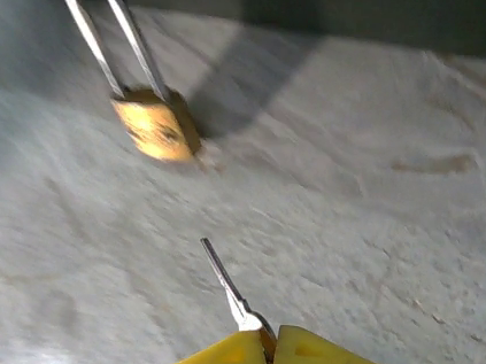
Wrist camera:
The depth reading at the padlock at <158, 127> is 162 millimeters.
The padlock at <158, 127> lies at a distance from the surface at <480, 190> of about 107 millimeters.
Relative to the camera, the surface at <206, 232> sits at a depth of 173 millimeters.
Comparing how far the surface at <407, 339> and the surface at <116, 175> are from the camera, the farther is the surface at <116, 175>.
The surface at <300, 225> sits 153 millimeters from the camera.
